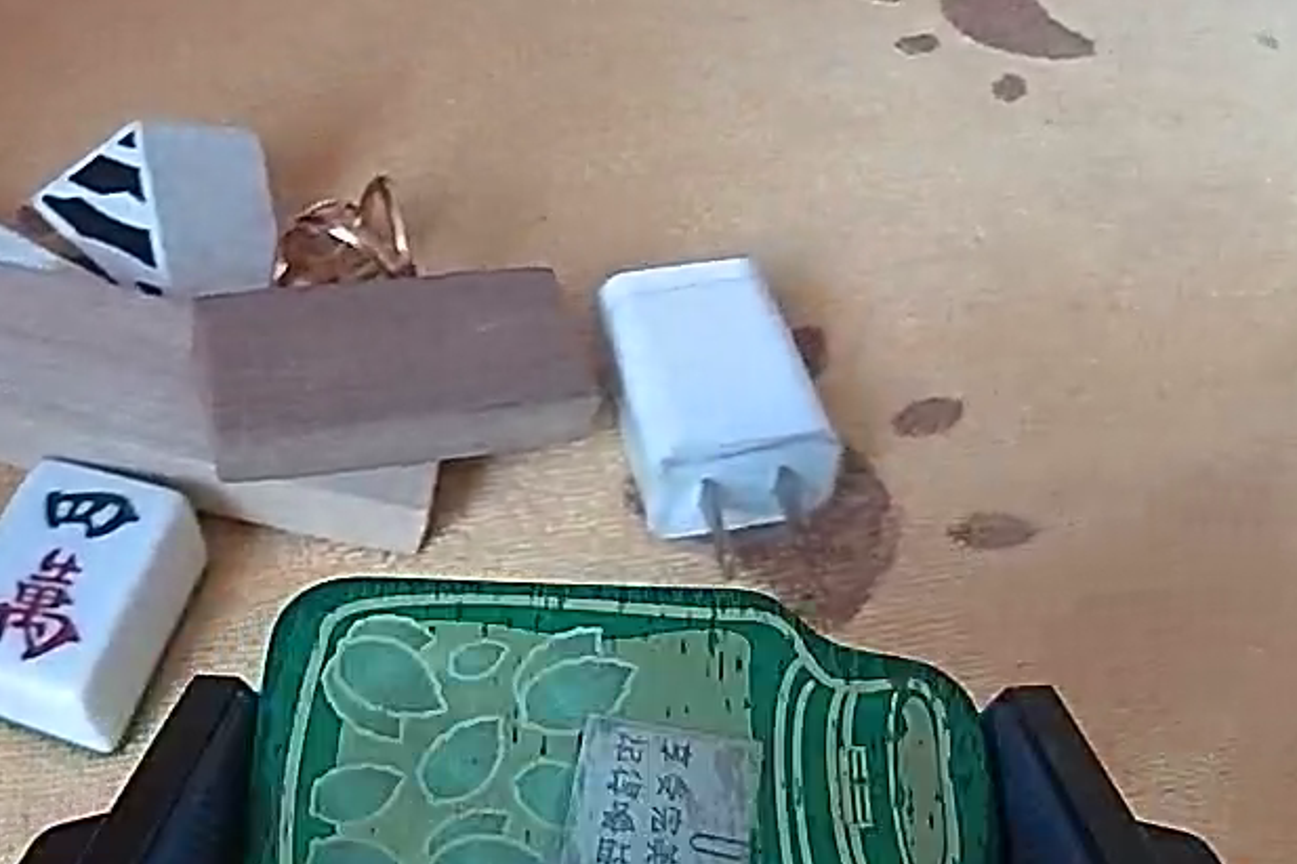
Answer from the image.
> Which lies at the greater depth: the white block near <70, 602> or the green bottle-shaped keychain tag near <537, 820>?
the white block
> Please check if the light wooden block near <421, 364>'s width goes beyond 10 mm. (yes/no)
yes
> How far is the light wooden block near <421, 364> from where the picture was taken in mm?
around 197 mm
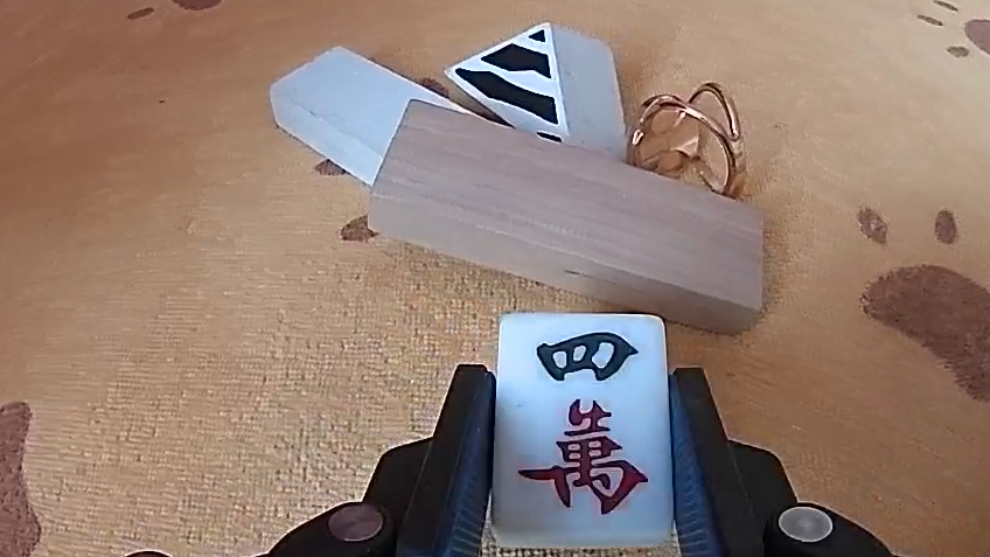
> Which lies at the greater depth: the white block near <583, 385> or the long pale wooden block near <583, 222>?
the long pale wooden block
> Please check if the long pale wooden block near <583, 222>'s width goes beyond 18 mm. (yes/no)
yes
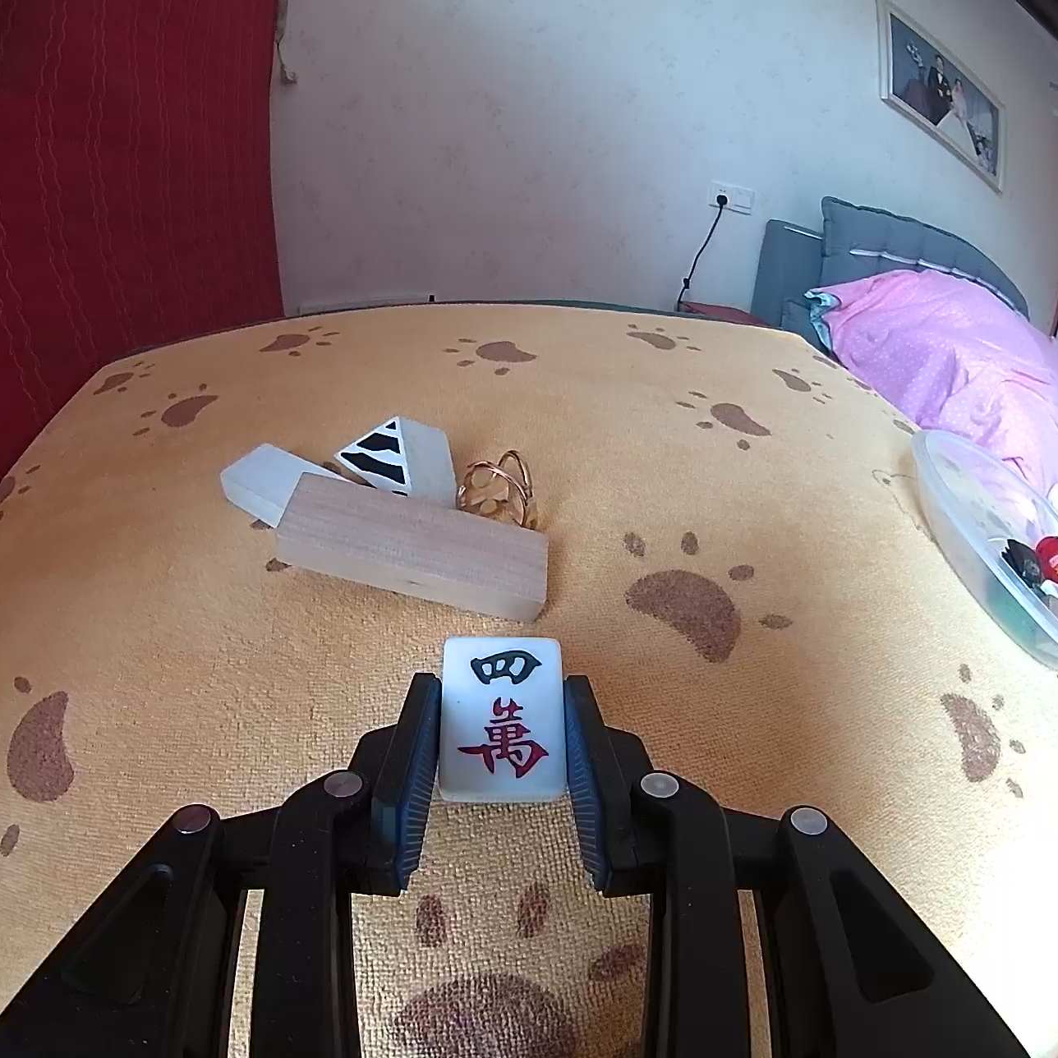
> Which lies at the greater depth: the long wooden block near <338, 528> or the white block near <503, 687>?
the long wooden block
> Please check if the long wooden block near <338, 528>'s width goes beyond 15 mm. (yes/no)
yes
